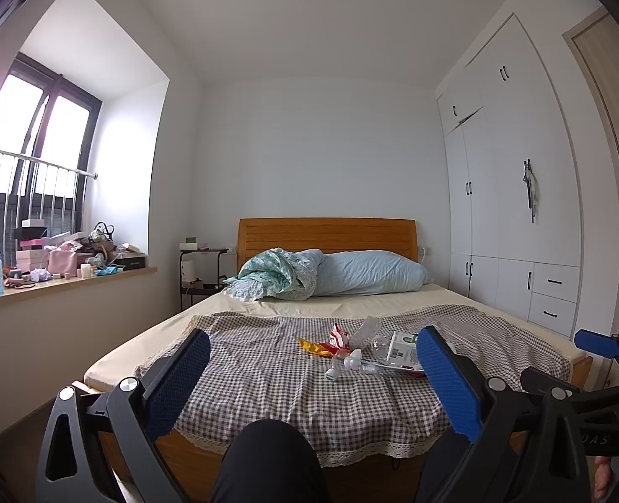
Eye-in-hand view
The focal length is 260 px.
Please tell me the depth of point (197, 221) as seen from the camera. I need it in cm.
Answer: I'd estimate 250.8 centimetres.
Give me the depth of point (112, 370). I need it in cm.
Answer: It's roughly 52.5 centimetres from the lens.
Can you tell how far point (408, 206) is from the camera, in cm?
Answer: Roughly 249.4 centimetres from the viewpoint.
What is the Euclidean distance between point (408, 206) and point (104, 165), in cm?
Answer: Around 305.2 centimetres, point to point.
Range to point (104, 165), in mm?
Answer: About 1769 millimetres.
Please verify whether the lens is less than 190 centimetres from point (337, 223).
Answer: No.
